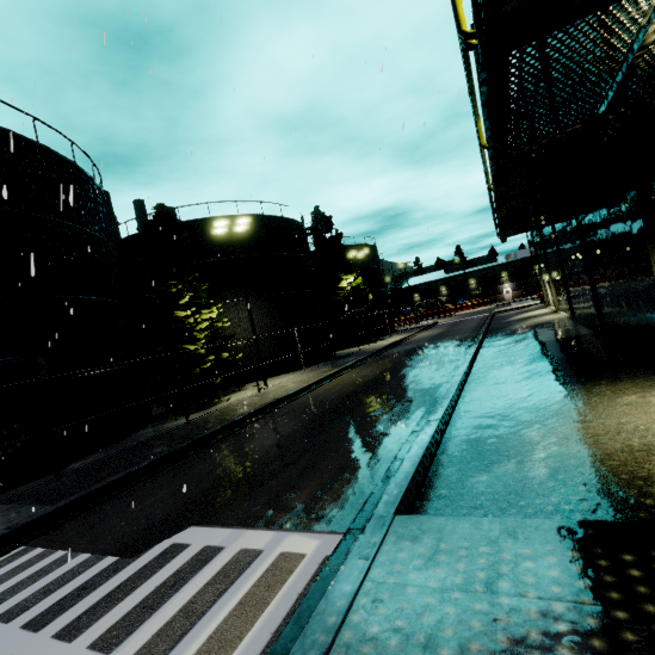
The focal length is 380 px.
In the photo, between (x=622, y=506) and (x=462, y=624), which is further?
(x=622, y=506)

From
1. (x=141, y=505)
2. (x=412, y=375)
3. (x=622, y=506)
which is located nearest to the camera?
(x=622, y=506)

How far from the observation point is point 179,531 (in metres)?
6.48

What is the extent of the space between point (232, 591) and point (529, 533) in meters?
3.48

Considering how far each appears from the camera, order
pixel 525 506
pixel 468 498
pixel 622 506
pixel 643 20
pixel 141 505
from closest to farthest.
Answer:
1. pixel 643 20
2. pixel 622 506
3. pixel 525 506
4. pixel 468 498
5. pixel 141 505

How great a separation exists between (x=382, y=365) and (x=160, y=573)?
17.8 meters

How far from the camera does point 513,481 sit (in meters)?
6.20

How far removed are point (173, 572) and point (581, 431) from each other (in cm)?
710

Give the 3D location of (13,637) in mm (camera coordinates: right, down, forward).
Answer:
(-3832, 3784, 4568)

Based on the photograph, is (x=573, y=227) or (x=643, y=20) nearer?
(x=643, y=20)

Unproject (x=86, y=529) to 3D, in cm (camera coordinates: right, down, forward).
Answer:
(-477, 398, 743)

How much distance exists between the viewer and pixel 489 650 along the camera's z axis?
2.87 metres

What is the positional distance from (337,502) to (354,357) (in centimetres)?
2463

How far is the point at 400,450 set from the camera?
311 inches

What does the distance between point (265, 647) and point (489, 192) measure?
11.4 metres

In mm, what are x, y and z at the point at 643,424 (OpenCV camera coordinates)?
(5353, 1640, 6613)

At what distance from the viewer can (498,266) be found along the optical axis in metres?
79.2

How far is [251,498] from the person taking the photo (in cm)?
726

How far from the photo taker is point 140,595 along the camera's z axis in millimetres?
4884

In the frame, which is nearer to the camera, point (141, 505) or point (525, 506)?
point (525, 506)

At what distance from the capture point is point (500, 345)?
70.5ft

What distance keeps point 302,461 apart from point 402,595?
17.4 feet

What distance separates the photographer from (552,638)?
287cm
